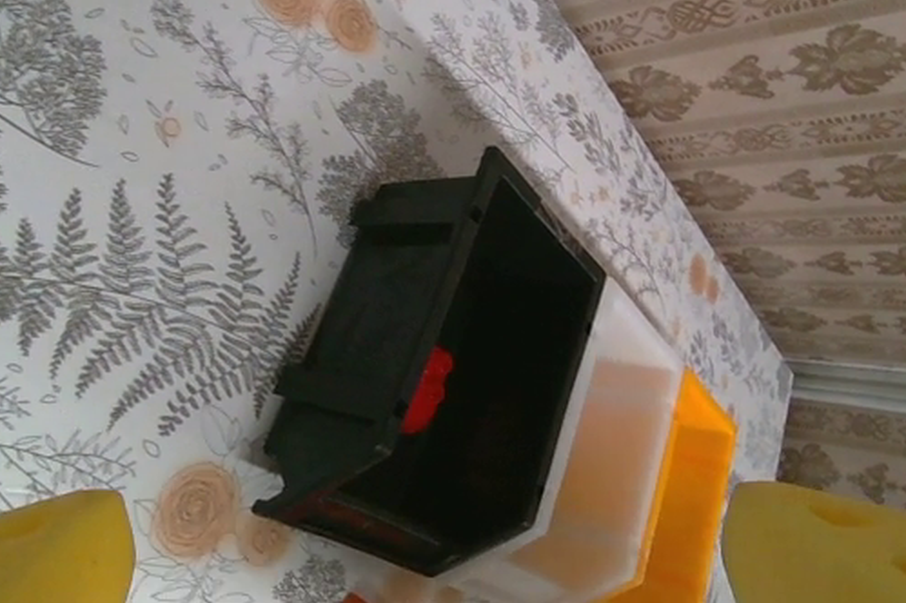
<question>Can you confirm the black bin located at (458, 266) lies to the right of the end effector?</question>
<answer>Yes.</answer>
<question>The black bin located at (458, 266): still ahead of the fingertips after they advance 5 inches in the direction they face?</question>
<answer>Yes.</answer>
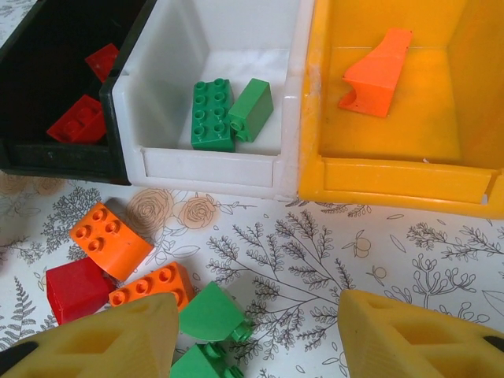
<question>Can you confirm the orange-yellow container located at (433, 155) lies to the right of the end effector?</question>
<answer>Yes.</answer>
<question>The white container located at (193, 41): still ahead of the fingertips after they advance 4 inches in the direction they face?</question>
<answer>Yes.</answer>
